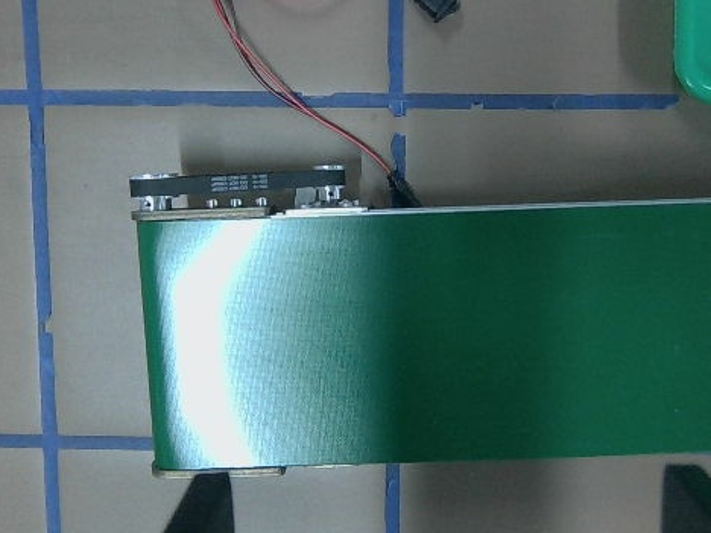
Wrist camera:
| the point at (464,181) depth value (cm) | 46.6 |
| the point at (201,422) depth value (cm) | 42.2 |
| the point at (15,363) depth value (cm) | 50.4 |
| the point at (500,304) depth value (cm) | 40.3 |
| the point at (561,448) depth value (cm) | 41.5 |
